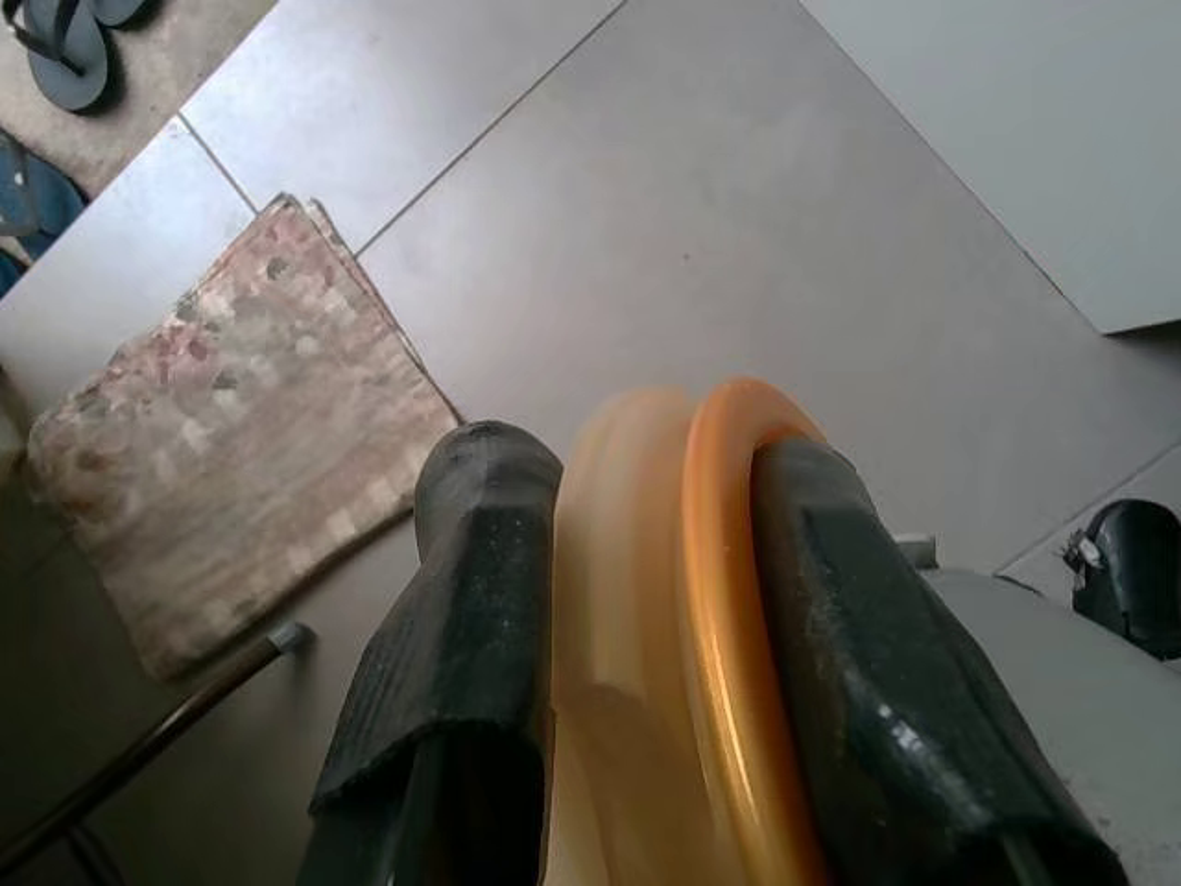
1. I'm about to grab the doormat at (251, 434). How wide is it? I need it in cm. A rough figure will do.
about 30 cm
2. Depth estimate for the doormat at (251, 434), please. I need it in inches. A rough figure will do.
about 30 in
